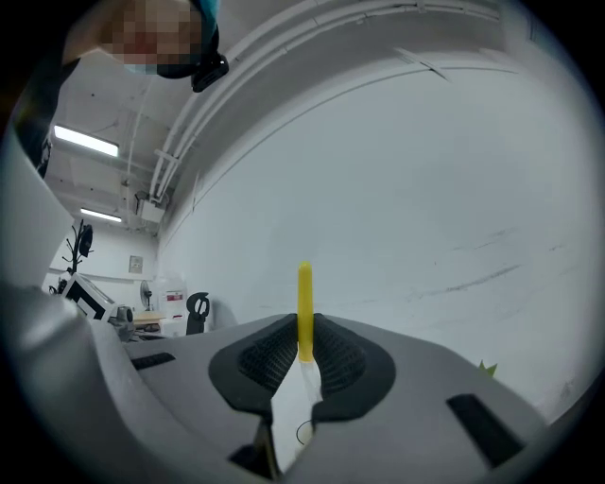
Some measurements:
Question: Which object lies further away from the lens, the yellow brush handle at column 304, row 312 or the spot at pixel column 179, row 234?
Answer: spot at pixel column 179, row 234

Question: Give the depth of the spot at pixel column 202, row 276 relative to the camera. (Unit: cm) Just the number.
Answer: 107.7

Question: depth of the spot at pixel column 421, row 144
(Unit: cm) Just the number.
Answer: 39.8

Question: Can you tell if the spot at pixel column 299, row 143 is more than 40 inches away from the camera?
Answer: no

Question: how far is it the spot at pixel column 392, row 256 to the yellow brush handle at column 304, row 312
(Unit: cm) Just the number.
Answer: 41.6

